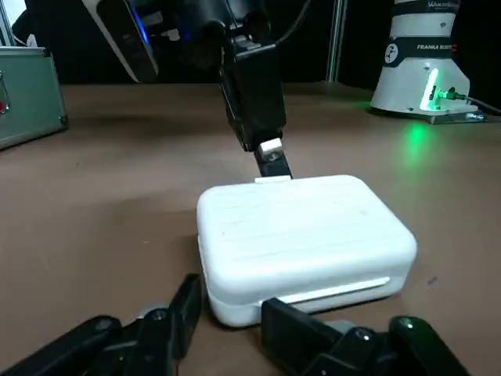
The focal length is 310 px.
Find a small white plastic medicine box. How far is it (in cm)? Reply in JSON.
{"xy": [314, 243], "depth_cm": 14.4}
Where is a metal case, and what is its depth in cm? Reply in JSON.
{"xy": [32, 105], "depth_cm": 41.6}
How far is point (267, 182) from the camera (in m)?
0.20
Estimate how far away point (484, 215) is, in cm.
25.5
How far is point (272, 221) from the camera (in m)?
0.16
